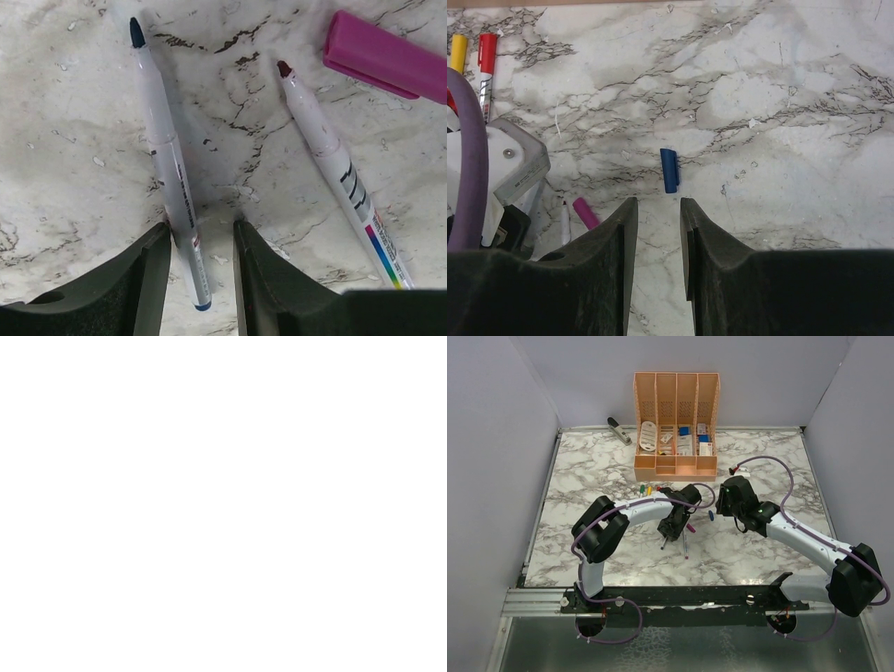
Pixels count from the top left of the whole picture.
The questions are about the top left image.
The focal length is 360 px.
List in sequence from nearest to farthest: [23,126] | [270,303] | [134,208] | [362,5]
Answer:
[270,303] → [362,5] → [23,126] → [134,208]

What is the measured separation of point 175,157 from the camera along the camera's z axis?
12.1 cm

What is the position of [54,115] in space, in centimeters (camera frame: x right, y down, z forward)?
(-5.5, -1.7, 11.7)

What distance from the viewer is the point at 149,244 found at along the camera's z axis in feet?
0.365

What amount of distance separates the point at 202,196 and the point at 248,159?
0.081 feet

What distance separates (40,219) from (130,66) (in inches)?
3.24

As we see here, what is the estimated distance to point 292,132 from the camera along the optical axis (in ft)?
0.390

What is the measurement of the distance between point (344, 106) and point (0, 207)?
136 millimetres

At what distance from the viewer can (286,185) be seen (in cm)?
13.3

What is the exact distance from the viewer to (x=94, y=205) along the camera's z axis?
0.142 metres

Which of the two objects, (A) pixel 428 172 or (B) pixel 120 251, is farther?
(B) pixel 120 251

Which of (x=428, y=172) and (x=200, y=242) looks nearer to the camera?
(x=428, y=172)

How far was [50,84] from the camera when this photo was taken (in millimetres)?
110

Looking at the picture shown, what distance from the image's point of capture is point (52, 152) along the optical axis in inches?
4.96

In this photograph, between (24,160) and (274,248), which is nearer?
(24,160)

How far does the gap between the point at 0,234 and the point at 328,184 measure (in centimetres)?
14.0

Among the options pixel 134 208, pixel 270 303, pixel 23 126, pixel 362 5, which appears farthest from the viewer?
pixel 134 208

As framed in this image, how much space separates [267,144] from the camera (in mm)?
122

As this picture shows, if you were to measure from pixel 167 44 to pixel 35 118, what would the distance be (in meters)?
0.052

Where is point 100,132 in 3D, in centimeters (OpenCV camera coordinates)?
(-4.1, -1.2, 12.0)

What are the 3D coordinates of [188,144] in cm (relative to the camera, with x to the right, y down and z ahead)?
(-1.2, -0.8, 12.3)

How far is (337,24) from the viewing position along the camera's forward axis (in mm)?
90

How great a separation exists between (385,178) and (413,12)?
5.7 centimetres
